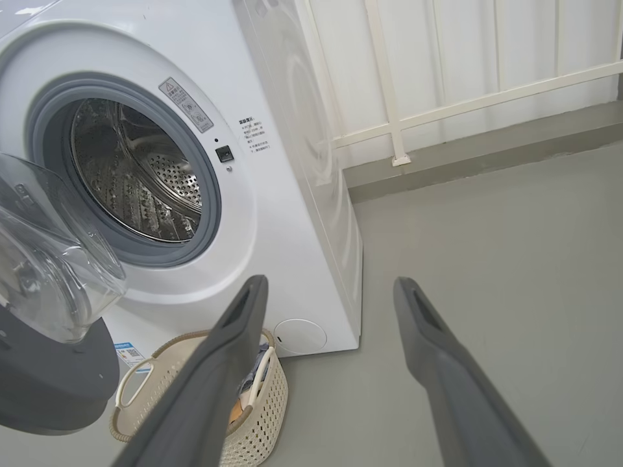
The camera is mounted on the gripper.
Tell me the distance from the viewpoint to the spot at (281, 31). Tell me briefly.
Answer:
Looks like 50.6 centimeters.
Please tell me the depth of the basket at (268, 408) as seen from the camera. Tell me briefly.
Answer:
51.4 centimeters or so.
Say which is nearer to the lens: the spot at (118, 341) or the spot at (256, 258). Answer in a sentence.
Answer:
Pretty sure it's the spot at (256, 258).
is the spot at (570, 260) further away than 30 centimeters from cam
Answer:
Yes.
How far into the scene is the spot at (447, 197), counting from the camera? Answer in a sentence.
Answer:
It's roughly 104.7 centimeters from the lens.
